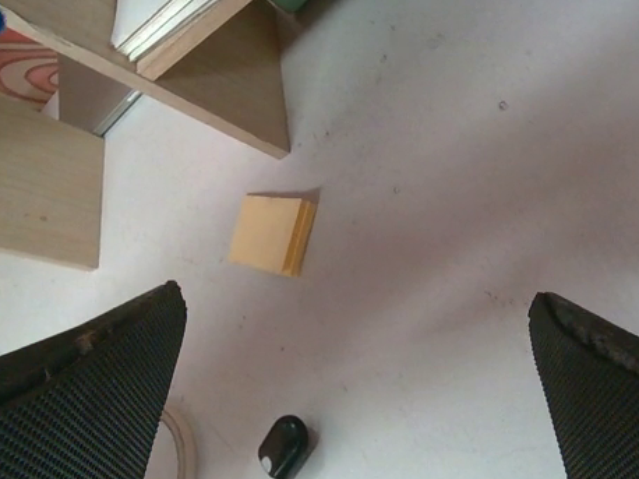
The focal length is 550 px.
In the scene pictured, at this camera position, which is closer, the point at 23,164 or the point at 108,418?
the point at 108,418

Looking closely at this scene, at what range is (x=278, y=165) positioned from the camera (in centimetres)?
40.6

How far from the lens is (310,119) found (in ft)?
1.30

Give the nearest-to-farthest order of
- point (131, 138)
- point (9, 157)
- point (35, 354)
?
point (35, 354) < point (9, 157) < point (131, 138)

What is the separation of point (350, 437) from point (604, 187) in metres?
0.19

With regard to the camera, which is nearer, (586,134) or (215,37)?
(586,134)

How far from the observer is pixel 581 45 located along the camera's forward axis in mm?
273

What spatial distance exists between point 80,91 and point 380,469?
1.792 ft

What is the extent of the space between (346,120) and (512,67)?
116 millimetres

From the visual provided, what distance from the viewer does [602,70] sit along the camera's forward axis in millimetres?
262

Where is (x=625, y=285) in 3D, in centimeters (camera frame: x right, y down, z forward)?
(13.5, 2.0, 23.3)

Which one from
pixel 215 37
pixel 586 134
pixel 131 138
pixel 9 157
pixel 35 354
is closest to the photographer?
pixel 35 354

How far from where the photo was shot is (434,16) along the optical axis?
13.47 inches

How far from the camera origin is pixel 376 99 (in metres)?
0.36

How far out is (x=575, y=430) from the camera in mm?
116

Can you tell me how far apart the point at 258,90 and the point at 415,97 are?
121mm

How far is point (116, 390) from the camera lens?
0.11 metres

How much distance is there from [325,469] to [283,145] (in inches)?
8.54

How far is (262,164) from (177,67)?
0.331ft

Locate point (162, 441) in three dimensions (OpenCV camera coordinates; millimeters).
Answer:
(-114, 148, 414)

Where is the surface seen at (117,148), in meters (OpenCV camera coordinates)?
(-0.204, -0.092, 0.577)

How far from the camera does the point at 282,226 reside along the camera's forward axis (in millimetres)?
378

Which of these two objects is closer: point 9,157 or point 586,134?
point 586,134
